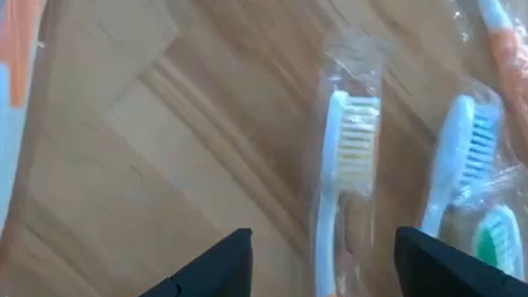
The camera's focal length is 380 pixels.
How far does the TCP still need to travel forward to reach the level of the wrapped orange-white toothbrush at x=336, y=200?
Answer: 1.5 cm
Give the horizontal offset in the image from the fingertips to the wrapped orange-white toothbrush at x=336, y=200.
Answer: Right 0.3 cm
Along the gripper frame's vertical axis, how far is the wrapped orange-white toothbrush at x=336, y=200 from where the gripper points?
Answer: Up 0.6 cm
